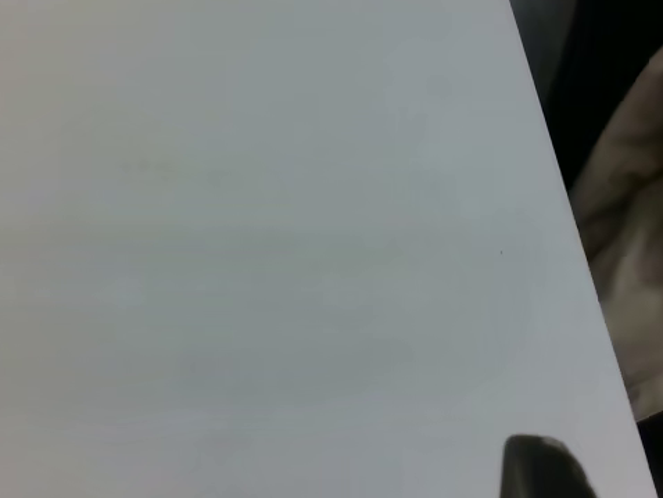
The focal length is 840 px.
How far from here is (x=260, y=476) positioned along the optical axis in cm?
44.4

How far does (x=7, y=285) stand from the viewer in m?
0.474

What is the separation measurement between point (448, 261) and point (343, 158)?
98 mm

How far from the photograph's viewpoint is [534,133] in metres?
0.601

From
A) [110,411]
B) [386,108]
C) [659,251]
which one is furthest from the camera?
[659,251]

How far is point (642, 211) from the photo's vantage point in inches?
29.39

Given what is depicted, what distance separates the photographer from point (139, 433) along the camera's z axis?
1.457 feet

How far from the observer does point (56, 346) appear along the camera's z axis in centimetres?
46.1

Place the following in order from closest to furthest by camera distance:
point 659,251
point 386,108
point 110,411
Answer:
point 110,411, point 386,108, point 659,251

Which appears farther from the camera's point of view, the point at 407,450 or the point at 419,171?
the point at 419,171

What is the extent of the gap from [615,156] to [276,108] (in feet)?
1.228

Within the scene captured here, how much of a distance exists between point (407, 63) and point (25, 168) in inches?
10.84

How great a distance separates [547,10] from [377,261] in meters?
0.558

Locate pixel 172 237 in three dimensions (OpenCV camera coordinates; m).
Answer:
(-0.097, -0.007, 0.509)

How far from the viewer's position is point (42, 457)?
429 millimetres

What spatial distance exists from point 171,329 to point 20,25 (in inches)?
9.89

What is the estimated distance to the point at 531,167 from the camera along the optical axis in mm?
586

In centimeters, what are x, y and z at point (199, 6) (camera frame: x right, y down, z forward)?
(-9.6, -17.5, 61.0)

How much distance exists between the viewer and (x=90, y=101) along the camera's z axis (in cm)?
55.0

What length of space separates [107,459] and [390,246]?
21.5cm

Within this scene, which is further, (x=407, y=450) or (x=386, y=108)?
(x=386, y=108)

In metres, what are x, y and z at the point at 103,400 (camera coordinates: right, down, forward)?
(-0.123, 0.082, 0.450)

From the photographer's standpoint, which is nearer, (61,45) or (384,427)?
(384,427)
